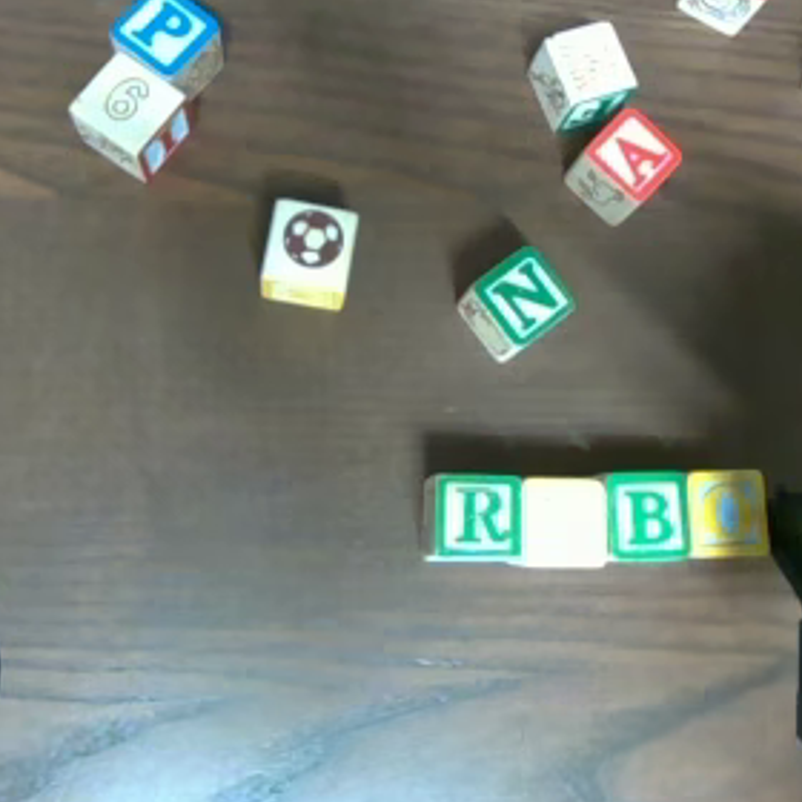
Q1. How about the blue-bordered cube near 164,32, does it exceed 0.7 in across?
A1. Yes

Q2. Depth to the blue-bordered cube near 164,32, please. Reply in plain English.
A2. The range from the camera to the blue-bordered cube near 164,32 is 338 mm.

